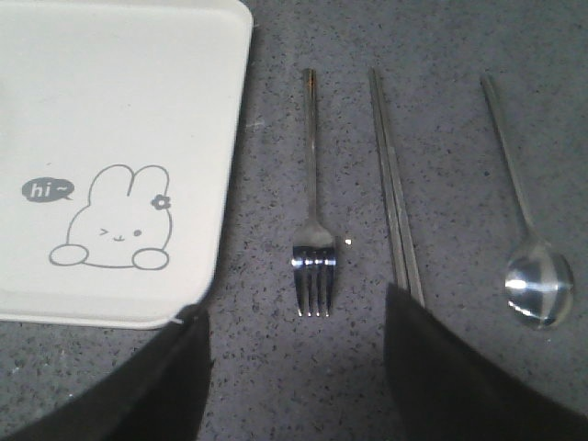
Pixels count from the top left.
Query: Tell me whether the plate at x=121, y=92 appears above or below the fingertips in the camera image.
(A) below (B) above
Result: B
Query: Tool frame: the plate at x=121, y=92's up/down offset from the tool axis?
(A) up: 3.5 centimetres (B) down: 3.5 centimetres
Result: A
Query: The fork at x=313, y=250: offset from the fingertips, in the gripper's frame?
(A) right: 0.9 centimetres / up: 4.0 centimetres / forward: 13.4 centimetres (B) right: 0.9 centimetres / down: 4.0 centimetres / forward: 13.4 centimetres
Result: B
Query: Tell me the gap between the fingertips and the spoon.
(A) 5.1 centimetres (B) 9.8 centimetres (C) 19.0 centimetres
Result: C
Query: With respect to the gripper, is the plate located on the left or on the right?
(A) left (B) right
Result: A
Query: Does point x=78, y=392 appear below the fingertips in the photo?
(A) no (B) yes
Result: B
